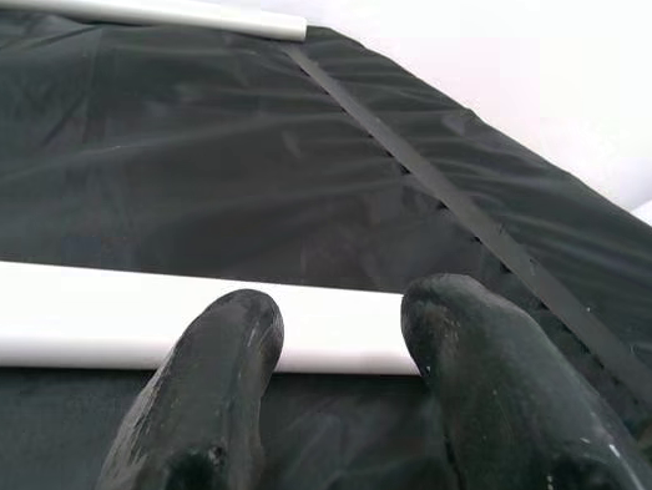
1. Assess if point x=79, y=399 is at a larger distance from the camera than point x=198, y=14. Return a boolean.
false
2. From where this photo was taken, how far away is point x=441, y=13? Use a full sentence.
From the lens, point x=441, y=13 is about 637 mm away.
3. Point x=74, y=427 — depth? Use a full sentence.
The camera is separated from point x=74, y=427 by 110 mm.
